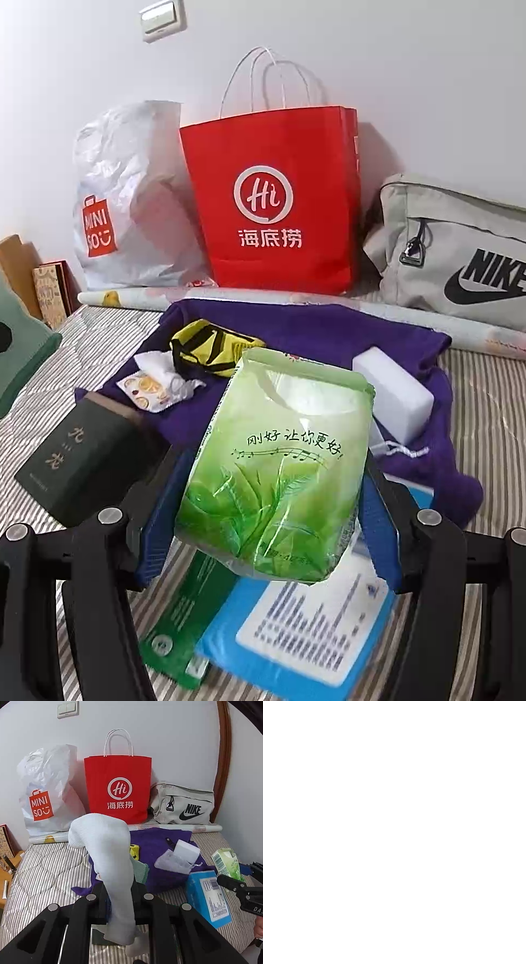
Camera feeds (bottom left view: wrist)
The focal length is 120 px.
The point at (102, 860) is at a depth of 0.078 metres.
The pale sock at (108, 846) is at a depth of 0.083 metres.
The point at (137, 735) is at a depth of 0.400 metres.
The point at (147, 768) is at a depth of 0.392 metres.
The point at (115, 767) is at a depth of 0.366 metres.
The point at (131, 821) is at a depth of 0.502 metres.
